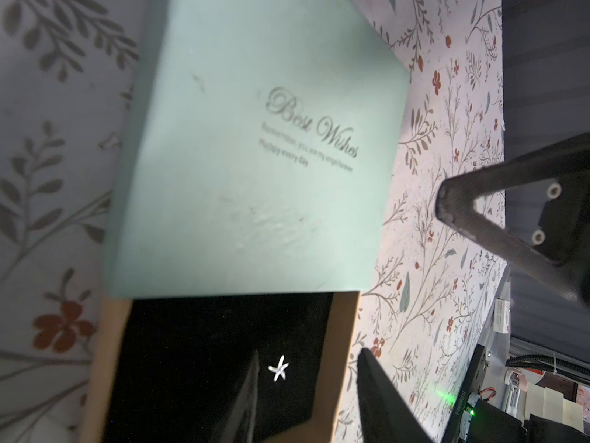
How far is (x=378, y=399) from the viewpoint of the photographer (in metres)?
0.069

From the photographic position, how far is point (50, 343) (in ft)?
0.233

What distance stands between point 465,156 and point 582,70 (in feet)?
0.705

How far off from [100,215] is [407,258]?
0.199 metres

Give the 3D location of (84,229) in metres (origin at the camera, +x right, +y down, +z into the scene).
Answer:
(-0.060, 0.002, 0.073)

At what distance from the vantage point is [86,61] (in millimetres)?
70

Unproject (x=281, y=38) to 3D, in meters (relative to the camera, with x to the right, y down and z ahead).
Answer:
(-0.004, -0.048, 0.069)

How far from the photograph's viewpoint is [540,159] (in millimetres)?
85

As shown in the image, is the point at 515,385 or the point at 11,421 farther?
the point at 515,385

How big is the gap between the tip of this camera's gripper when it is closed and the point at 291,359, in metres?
0.022

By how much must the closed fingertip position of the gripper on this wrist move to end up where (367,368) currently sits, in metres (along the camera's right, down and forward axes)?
(0.020, -0.005, -0.013)

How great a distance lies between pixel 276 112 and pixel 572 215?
12.1 centimetres

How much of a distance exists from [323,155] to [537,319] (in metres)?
0.734

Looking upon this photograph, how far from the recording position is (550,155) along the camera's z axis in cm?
8.5

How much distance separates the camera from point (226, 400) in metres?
0.070

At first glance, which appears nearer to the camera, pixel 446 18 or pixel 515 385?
pixel 446 18

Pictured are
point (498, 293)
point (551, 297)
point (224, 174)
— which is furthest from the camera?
point (551, 297)

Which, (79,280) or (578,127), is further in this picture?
(578,127)

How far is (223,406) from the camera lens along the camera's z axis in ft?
0.224

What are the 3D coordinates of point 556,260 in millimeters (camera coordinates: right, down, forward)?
(108, 15, 98)

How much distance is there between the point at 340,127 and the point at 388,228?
113mm

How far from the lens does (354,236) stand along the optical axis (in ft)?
0.320

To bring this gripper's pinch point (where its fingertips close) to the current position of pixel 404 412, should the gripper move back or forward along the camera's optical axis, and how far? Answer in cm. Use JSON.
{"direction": "back", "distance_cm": 3.0}

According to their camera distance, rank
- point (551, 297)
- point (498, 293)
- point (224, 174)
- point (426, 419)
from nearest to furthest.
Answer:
point (224, 174) < point (426, 419) < point (498, 293) < point (551, 297)

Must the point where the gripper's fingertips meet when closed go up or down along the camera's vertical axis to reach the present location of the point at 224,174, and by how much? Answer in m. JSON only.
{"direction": "up", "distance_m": 0.061}

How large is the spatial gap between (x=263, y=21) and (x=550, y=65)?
0.452 m

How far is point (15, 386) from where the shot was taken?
0.068m
